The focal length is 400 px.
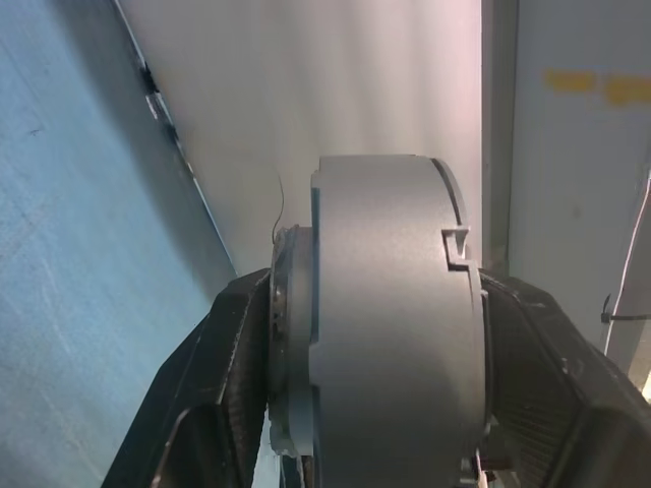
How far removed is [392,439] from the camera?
70mm

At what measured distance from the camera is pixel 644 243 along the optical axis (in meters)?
0.279

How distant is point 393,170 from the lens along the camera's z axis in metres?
0.091

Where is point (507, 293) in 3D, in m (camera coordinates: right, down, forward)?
(0.034, 0.008, 0.075)

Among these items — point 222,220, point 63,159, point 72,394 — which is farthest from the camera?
point 222,220

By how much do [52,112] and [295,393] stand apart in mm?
275

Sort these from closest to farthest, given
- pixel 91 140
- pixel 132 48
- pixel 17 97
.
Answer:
1. pixel 17 97
2. pixel 91 140
3. pixel 132 48

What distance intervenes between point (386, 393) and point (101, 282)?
0.232 meters

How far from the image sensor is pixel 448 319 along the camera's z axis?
0.071 meters

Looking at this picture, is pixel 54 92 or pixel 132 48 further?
pixel 132 48

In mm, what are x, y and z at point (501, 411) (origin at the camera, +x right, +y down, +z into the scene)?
(34, 31, 76)

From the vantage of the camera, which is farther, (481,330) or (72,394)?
(72,394)

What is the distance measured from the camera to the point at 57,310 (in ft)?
0.642

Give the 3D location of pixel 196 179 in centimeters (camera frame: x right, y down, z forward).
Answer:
(-20.0, -10.9, 63.0)

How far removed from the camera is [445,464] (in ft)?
0.228

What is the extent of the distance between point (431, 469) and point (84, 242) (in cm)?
24.4

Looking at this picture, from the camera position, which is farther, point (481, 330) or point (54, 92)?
point (54, 92)

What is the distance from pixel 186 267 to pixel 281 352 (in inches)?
16.08

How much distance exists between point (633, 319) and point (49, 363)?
39.2cm

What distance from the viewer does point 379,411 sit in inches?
2.72

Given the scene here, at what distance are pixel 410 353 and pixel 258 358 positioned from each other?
0.030 metres

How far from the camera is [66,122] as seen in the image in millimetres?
273

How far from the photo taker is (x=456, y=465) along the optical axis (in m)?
0.067
